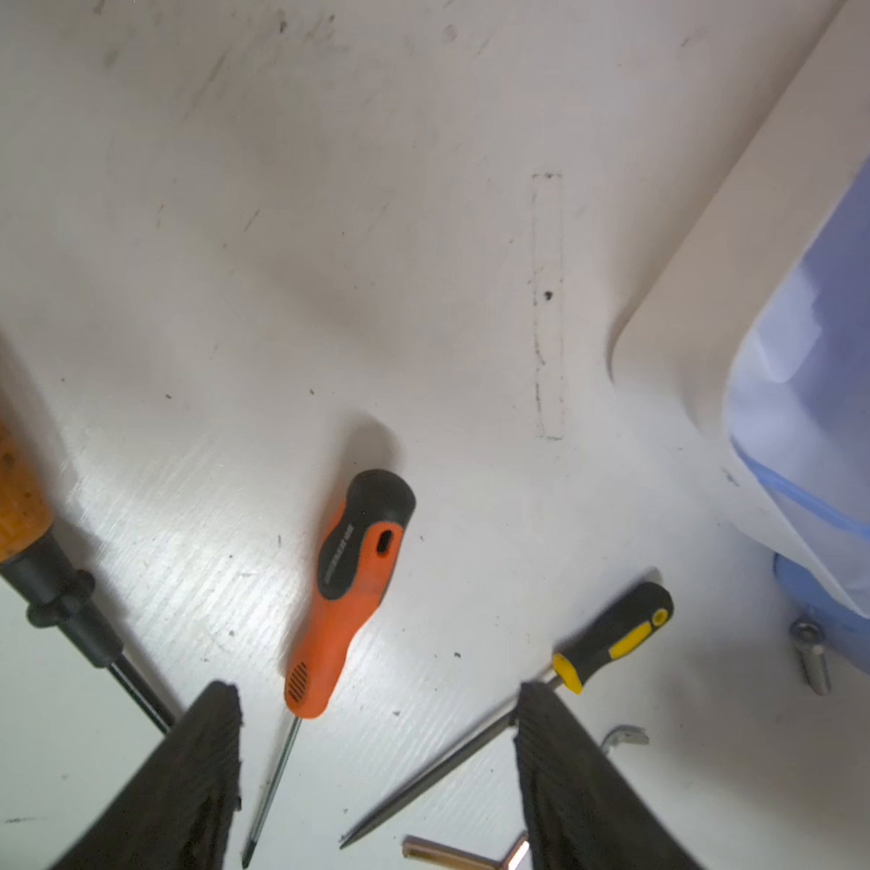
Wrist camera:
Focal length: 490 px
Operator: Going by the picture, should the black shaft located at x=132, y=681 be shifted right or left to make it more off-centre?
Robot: left
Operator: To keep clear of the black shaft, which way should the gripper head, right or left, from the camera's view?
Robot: right
